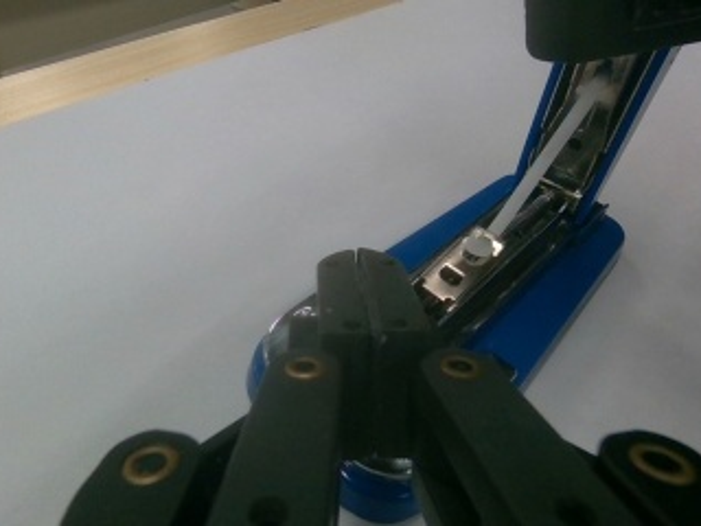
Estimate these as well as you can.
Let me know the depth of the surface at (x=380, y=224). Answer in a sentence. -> The surface at (x=380, y=224) sits 17.9 cm from the camera.
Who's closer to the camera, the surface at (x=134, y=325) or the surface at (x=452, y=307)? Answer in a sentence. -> In this photo, of the surface at (x=134, y=325) and the surface at (x=452, y=307), the one closer to the camera is the surface at (x=452, y=307).
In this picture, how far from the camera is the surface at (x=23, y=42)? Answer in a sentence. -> The surface at (x=23, y=42) is at a depth of 108.3 cm.
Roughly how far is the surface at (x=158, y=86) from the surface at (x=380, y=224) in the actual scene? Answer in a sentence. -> The estimated distance from the surface at (x=380, y=224) to the surface at (x=158, y=86) is 14.4 cm.
